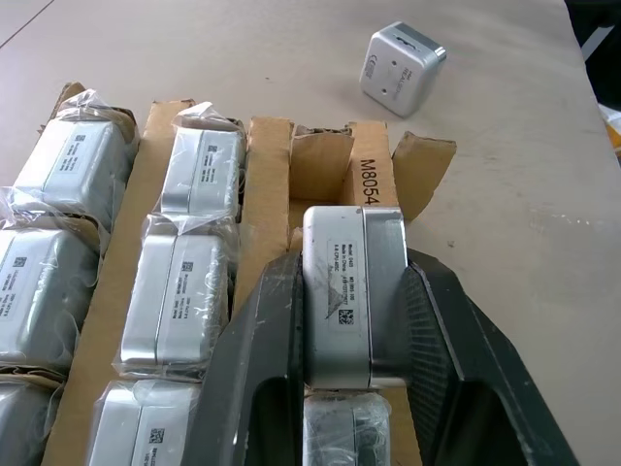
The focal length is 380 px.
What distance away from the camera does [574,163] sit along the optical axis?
217 mm

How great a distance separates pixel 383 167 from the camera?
14.6 cm

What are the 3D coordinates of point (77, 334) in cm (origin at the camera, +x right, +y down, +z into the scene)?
(-6.6, 2.8, 10.7)

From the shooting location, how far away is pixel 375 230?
8.8cm

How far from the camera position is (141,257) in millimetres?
108

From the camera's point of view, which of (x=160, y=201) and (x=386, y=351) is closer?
(x=386, y=351)

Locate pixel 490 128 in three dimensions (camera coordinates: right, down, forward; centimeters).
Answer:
(10.6, -6.2, 22.3)

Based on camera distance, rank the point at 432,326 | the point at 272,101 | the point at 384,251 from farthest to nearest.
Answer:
1. the point at 272,101
2. the point at 384,251
3. the point at 432,326

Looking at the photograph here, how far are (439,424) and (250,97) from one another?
18.9 centimetres

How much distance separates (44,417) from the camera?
0.095m

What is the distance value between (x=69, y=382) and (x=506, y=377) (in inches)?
4.18

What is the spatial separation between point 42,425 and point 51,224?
0.178ft

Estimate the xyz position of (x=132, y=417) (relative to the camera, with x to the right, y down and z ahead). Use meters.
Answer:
(-0.041, 0.042, 0.087)

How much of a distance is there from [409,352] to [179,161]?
9.4 centimetres

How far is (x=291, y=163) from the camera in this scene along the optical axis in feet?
0.504

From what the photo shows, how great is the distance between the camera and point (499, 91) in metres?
0.242

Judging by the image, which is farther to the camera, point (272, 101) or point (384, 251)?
point (272, 101)

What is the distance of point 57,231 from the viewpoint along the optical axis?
0.361ft

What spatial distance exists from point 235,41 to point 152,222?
0.164 meters

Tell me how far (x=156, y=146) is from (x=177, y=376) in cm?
9.0

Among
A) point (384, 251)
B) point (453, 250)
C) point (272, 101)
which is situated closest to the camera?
point (384, 251)

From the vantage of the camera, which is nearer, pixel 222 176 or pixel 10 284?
pixel 10 284

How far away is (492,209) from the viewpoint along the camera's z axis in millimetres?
190
